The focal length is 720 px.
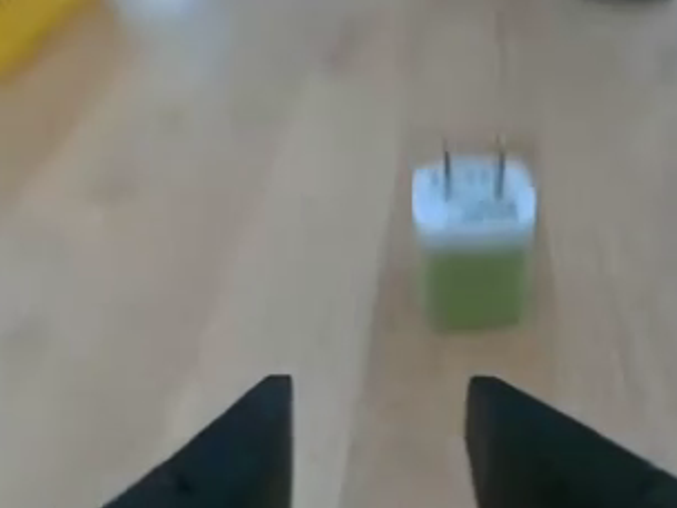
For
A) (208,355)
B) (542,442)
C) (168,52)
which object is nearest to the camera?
(542,442)

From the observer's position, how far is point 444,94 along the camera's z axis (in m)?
0.290

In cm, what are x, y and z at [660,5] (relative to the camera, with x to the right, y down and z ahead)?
(14.5, -11.2, 33.3)

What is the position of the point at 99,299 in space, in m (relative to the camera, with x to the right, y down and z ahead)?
(-0.073, 0.014, 0.216)

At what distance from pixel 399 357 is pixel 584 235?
0.072 meters

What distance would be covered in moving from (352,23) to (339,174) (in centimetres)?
13.1

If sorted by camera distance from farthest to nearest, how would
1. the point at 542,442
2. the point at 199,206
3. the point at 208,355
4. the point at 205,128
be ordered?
the point at 205,128 → the point at 199,206 → the point at 208,355 → the point at 542,442

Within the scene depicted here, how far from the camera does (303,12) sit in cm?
37.0

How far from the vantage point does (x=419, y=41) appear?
330 mm

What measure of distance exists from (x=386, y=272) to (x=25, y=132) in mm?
182

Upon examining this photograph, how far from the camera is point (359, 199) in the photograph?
0.243m

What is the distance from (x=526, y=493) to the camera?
0.274 ft

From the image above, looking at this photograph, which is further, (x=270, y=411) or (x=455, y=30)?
(x=455, y=30)

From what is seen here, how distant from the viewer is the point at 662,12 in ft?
1.078

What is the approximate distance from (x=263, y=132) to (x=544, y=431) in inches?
8.45

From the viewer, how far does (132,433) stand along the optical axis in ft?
0.576

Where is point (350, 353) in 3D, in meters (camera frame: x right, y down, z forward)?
(0.003, 0.026, 0.190)

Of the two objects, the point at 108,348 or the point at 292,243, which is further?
the point at 292,243

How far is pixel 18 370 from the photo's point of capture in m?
0.196

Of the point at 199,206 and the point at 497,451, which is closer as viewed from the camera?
the point at 497,451

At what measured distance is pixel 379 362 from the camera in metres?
0.187

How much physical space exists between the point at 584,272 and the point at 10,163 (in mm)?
220
